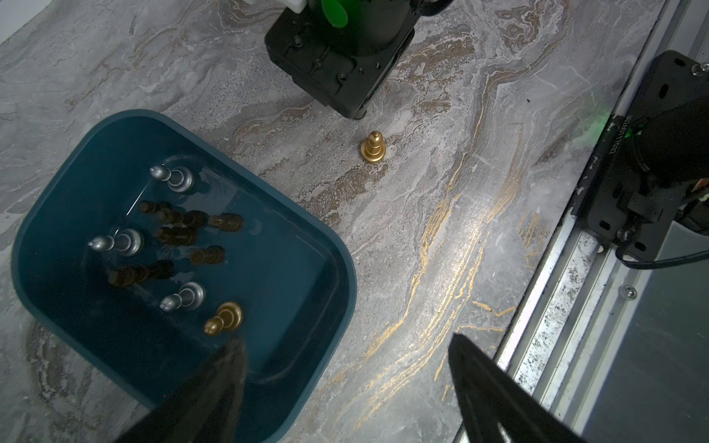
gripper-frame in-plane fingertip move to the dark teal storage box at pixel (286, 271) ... left 60 mm, down 68 mm
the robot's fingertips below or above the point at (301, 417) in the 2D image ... above
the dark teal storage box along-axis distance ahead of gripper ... 124 mm
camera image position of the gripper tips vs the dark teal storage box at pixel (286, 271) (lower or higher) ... lower
